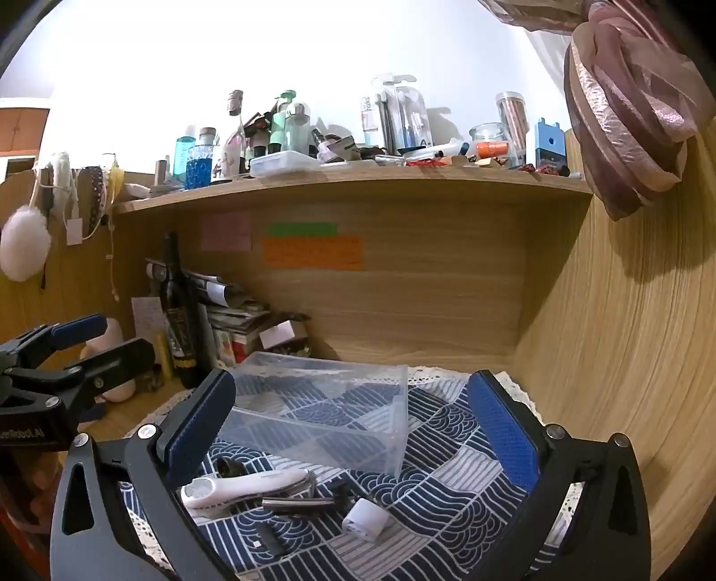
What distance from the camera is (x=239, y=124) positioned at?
34.1cm

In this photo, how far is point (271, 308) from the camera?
22.58 inches

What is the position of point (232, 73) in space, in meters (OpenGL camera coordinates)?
(-0.304, 0.569, -0.482)

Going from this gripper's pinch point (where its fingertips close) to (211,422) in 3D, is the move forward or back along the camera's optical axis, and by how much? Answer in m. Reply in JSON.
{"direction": "back", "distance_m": 0.047}

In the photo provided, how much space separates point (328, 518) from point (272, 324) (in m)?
0.36

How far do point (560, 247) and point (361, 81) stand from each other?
0.48 meters

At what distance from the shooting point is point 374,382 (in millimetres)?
441

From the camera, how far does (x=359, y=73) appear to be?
17.10 inches

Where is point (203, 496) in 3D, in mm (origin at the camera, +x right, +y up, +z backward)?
(-154, -210, -199)

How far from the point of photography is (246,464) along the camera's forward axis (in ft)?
0.93

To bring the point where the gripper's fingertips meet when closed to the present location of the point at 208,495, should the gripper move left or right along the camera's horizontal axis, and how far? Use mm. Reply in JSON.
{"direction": "left", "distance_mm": 148}

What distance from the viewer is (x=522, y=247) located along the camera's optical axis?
0.43m

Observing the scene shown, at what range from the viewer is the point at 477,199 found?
40.3 cm

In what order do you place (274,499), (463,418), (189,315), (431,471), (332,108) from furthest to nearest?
(332,108), (189,315), (463,418), (431,471), (274,499)

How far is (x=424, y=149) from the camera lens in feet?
0.98

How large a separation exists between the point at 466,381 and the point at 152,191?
630 millimetres

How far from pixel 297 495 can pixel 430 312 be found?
0.39 metres

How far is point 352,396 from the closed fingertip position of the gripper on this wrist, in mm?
346

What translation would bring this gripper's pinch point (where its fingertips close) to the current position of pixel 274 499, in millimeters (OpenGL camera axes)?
(-79, -172, -89)

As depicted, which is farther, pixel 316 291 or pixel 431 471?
pixel 316 291

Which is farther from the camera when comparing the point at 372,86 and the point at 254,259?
the point at 254,259

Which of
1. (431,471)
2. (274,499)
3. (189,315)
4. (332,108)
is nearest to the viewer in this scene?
(274,499)

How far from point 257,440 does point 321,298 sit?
0.31 m

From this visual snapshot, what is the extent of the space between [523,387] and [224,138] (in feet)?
2.10

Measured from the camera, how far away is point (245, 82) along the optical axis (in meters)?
0.48

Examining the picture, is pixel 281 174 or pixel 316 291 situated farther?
pixel 316 291

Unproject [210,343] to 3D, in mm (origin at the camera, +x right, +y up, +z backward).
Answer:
(-272, -91, -477)
